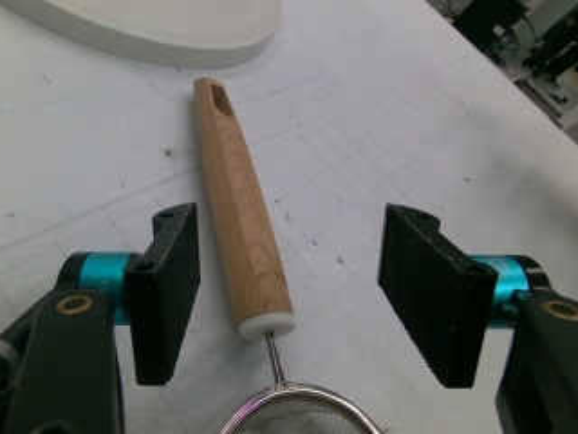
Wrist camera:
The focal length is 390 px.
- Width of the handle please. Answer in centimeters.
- 2.0 cm
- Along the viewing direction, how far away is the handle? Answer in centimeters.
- 14.9 cm
